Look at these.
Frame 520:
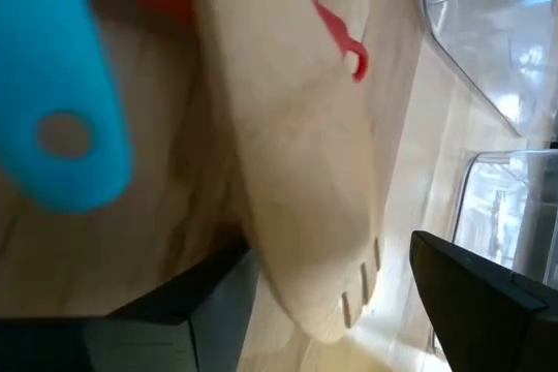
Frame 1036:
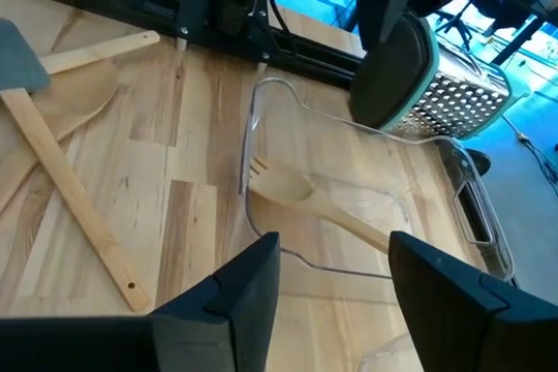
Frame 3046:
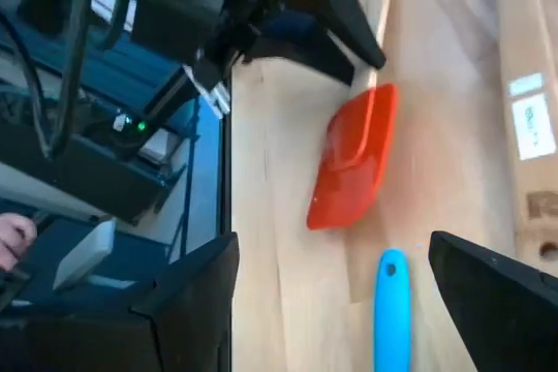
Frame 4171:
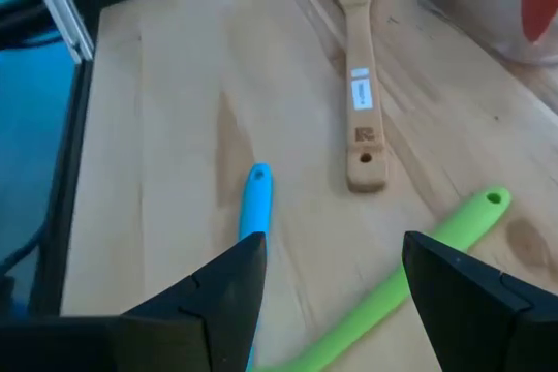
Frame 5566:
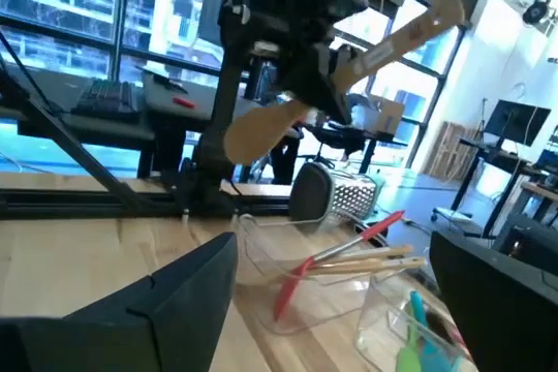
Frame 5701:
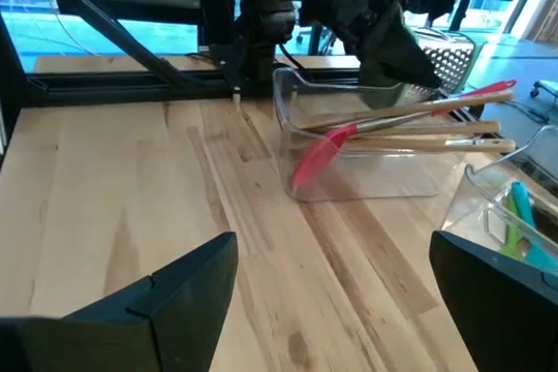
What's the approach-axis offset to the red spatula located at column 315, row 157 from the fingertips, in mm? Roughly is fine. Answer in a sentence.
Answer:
The approach-axis offset between the TCP and the red spatula located at column 315, row 157 is 286 mm.
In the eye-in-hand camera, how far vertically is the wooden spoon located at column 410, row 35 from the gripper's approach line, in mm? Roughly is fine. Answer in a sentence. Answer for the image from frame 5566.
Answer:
In the eye-in-hand camera, the up/down gap between the gripper's aim and the wooden spoon located at column 410, row 35 is 78 mm up.
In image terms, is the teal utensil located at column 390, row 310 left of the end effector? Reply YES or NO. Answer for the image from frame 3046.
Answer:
NO
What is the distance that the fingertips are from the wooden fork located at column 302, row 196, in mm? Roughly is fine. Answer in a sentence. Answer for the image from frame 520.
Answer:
The Euclidean distance from the gripper fingertips to the wooden fork located at column 302, row 196 is 39 mm.
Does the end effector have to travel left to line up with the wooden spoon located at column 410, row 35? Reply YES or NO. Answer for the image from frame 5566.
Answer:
NO
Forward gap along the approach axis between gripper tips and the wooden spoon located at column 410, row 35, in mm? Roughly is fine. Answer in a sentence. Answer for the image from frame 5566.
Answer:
Measured along the approach axis, the fingertips are short of the wooden spoon located at column 410, row 35 by 249 mm.
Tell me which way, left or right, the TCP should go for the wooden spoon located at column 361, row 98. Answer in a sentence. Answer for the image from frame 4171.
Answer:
To bring the tool in line with the wooden spoon located at column 361, row 98, nudge it right.
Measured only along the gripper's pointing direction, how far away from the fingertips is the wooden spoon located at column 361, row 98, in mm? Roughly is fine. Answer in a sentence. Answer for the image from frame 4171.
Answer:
Along the gripper's pointing direction, the wooden spoon located at column 361, row 98 lies ahead of the fingertips by 140 mm.
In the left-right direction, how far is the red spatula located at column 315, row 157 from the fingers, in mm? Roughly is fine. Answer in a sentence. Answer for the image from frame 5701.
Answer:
The left/right displacement of the red spatula located at column 315, row 157 relative to the tool tip is 2 mm to the left.
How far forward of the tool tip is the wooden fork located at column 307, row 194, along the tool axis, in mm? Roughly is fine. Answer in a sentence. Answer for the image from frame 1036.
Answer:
The remaining forward travel before the fingers are even with the wooden fork located at column 307, row 194 is 217 mm.
